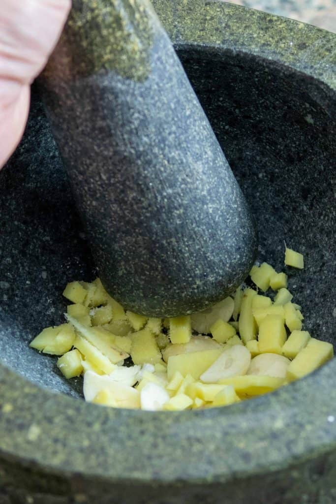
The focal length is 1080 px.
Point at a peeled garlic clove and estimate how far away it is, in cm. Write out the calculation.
Position in the image: (190, 347)
Edges: (162, 353), (220, 343)
Size in pixels = sqrt((220 - 162)^2 + (353 - 343)^2) = 59 px
Actual size ≈ 1.9 cm
Distance from the camera = focal length * actual size / size in pixels = 1080 * 1.9 / 59 = 34.8 cm
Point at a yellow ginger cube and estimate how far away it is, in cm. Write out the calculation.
Position in the image: (253, 384)
Edges: (219, 382), (282, 384)
Size in pixels = sqrt((282 - 219)^2 + (384 - 382)^2) = 63 px
Actual size ≈ 1.8 cm
Distance from the camera = focal length * actual size / size in pixels = 1080 * 1.8 / 63 = 30.9 cm
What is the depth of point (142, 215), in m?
0.312
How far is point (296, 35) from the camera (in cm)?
34.6
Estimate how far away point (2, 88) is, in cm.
28.0
